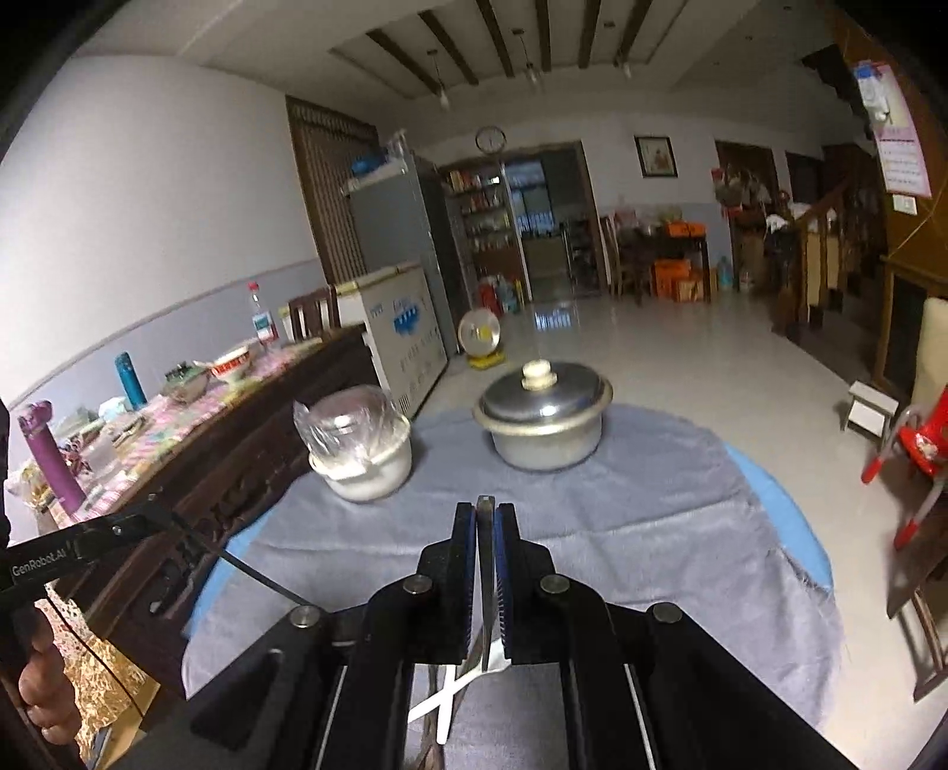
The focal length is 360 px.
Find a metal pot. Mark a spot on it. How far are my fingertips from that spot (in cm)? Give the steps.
Where the fingertips would meet: at (483, 518), depth ≈ 12.9 cm
Metal pot: at (541, 413), depth ≈ 49.4 cm
Ahead = object depth - fingertip depth = 49.4 - 12.9 = 36.5 cm
Right of the fingertips ≈ 8.3 cm
Down from the fingertips ≈ -4.3 cm
Distance = sqrt(ahead^2 + right^2 + down^2) = sqrt(36.5^2 + 8.3^2 + (-4.3)^2) = 37.7 cm
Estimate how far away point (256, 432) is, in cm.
60.5
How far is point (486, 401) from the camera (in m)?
0.564
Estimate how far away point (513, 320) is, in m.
3.783
